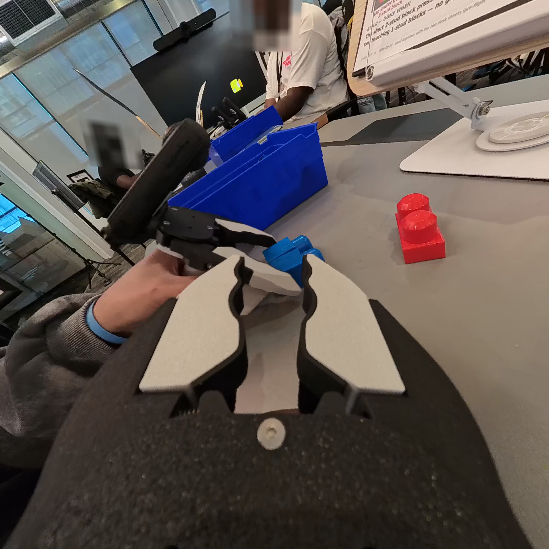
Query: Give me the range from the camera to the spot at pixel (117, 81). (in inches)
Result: 152.4 inches.
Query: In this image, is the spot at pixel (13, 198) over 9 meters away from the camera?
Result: No.
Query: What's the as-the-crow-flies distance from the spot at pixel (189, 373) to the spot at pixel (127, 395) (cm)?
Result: 1.5 centimeters.
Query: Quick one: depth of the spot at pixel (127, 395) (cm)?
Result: 6.0 centimeters.
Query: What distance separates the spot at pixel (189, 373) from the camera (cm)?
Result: 6.5 centimeters.
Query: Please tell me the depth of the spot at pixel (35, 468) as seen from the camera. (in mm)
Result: 234 millimeters.
